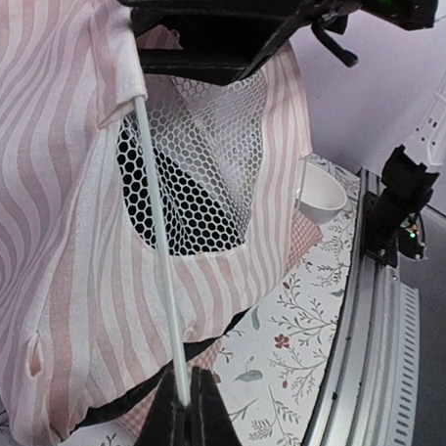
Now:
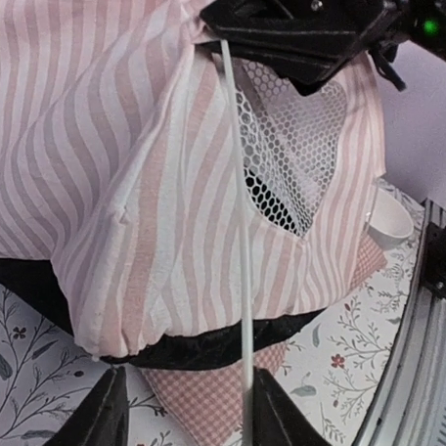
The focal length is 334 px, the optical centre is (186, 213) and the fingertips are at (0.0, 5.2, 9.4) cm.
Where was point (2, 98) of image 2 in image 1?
out of view
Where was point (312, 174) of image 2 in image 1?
[237, 158]
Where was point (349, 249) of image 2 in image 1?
[285, 231]
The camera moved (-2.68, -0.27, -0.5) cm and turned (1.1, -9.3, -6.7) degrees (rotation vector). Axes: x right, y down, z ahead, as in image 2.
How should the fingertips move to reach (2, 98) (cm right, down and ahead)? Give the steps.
Same point in image 1: out of view, so can't triangulate
Depth by eye ≈ 21.3 cm
Right of the camera ≈ -13.7 cm
Down from the camera ≈ -8.6 cm
Offset = (right, down, depth) − fingertips = (-13.7, -8.6, 21.3) − (0.0, 5.2, 9.4) = (-13.7, -13.8, 11.9) cm
Would the fingertips close on that exact spot? no
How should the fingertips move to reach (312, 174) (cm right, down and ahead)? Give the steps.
Same point in image 1: (237, 158)
Lens distortion: too large to triangulate
Depth by eye ≈ 28.6 cm
Right of the camera ≈ 11.4 cm
Down from the camera ≈ -3.6 cm
Offset = (right, down, depth) − fingertips = (11.4, -3.6, 28.6) − (0.0, 5.2, 9.4) = (11.4, -8.8, 19.2) cm
Would the fingertips close on that exact spot? no
